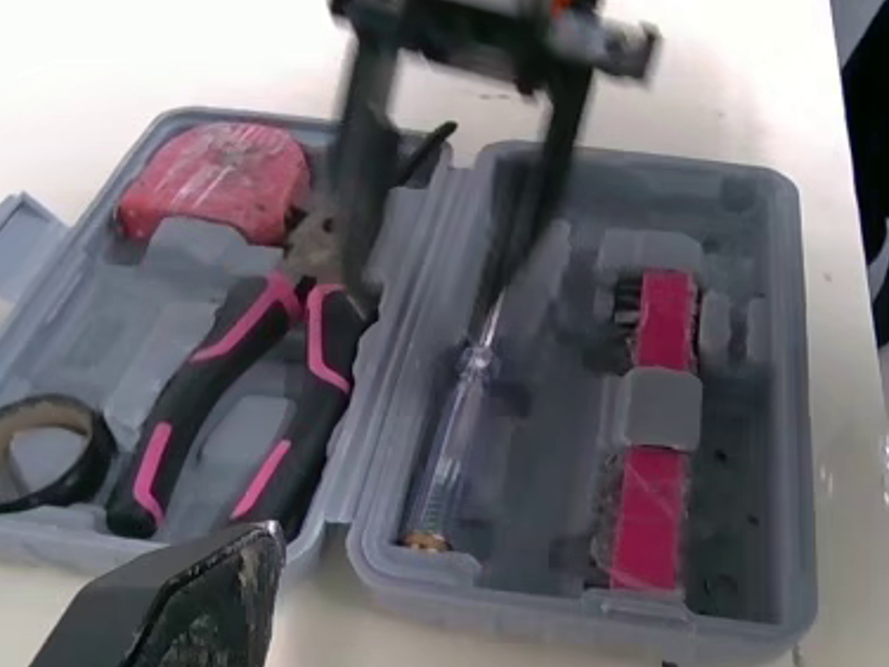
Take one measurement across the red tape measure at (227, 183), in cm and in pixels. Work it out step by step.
Physical span ≈ 6.1 cm
Edges: (132, 180), (311, 186)
Span in the image = sqrt((311 - 132)^2 + (186 - 180)^2) = 179 px
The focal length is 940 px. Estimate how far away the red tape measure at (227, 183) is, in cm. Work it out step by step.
Distance from the camera = focal length * physical span / span in the image = 940 * 6.1 / 179 = 32.0 cm
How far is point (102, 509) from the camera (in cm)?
24.0
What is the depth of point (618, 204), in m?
0.337
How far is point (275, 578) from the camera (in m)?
0.104
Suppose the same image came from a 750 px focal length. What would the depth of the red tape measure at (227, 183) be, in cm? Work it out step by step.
Distance from the camera = focal length * physical span / span in the image = 750 * 6.1 / 179 = 25.6 cm
